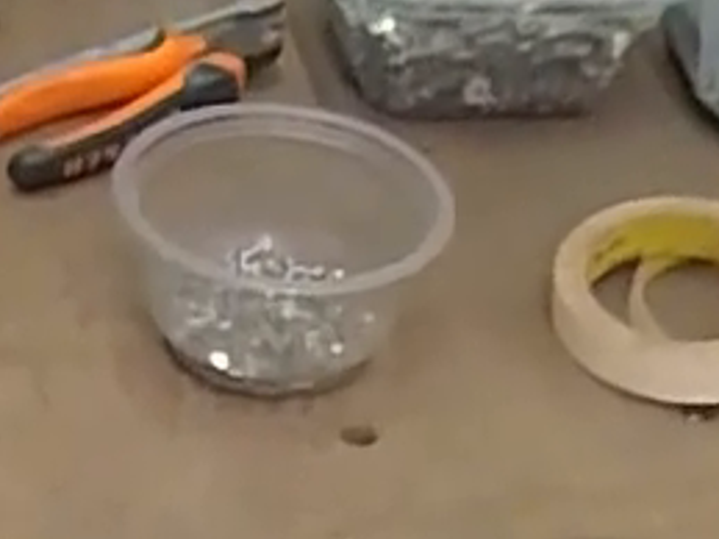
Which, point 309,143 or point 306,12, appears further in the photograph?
point 306,12

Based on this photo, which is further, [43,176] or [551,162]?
[551,162]

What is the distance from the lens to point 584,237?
621 millimetres

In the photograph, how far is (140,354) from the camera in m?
0.569

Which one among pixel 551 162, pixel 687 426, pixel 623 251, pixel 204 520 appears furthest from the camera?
pixel 551 162

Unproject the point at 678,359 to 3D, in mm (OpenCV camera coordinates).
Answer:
(115, 33, 579)

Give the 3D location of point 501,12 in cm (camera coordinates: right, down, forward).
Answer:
(6.1, -11.0, 68.3)

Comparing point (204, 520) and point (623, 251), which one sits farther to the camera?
point (623, 251)

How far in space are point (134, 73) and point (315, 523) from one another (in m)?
0.251

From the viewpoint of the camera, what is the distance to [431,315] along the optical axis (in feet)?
2.025

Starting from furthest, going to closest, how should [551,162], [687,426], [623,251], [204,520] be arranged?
[551,162] > [623,251] > [687,426] > [204,520]

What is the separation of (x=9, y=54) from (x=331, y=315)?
0.256 m

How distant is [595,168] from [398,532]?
237 mm

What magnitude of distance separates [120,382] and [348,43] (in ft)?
0.707

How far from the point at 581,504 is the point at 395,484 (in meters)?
0.063

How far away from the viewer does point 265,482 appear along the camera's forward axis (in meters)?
0.534

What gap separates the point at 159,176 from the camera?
0.595 metres

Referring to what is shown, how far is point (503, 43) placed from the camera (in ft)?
2.280

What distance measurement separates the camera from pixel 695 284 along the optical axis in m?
0.645

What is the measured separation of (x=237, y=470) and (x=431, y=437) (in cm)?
6.9

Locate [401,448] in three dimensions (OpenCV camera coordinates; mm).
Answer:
(14, 61, 553)

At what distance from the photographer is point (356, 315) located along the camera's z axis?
1.923 feet

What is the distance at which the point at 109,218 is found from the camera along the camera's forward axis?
0.618 meters
